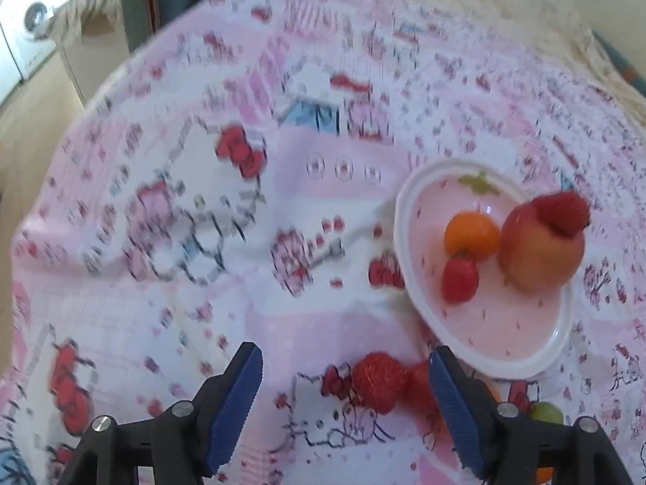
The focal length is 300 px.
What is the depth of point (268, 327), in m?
0.17
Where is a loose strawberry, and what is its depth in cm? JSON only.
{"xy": [379, 381], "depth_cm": 15.9}
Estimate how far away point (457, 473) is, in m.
0.16
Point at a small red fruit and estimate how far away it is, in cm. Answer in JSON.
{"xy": [459, 279], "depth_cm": 20.4}
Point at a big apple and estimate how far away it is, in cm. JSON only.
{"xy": [541, 251], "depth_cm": 19.5}
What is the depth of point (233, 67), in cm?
22.1
